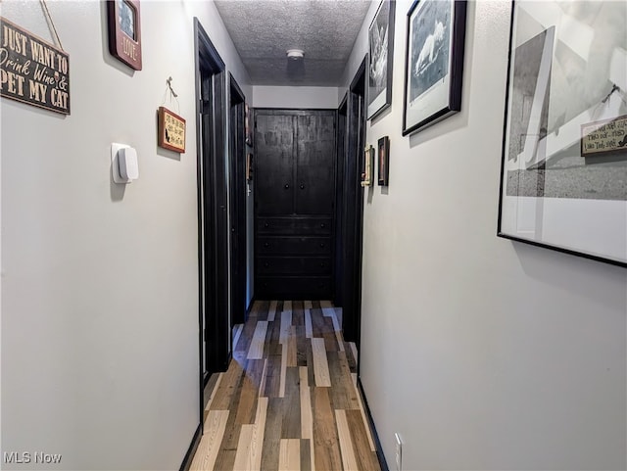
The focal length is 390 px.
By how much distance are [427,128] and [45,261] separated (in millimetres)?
1096

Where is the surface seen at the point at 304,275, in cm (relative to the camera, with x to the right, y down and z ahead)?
(-11, 46, 453)

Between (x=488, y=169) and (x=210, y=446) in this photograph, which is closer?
(x=488, y=169)

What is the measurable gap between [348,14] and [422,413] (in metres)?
2.26

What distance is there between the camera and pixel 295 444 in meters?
2.01

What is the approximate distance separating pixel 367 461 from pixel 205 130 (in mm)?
2115

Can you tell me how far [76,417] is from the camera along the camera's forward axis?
0.92m

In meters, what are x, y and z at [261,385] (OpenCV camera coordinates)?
(-0.35, 1.00, 2.62)

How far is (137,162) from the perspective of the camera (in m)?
1.23

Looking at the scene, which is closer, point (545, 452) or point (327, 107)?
point (545, 452)

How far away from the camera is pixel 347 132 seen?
3328 millimetres

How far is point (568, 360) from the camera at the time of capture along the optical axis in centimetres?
60

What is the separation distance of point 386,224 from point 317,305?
277 centimetres

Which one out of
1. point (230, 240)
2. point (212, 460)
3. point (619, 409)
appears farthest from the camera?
point (230, 240)

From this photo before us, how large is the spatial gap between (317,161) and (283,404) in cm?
277

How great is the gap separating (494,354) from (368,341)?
1473mm

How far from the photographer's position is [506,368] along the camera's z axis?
2.54ft

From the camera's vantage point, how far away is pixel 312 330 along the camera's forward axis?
366 centimetres

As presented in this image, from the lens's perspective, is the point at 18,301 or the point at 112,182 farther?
the point at 112,182

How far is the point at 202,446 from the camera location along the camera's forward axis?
199 centimetres

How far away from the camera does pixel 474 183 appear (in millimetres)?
915

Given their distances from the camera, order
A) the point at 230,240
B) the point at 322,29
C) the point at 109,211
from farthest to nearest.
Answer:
the point at 230,240 > the point at 322,29 > the point at 109,211

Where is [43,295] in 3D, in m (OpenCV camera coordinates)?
(-0.55, 0.12, 0.79)
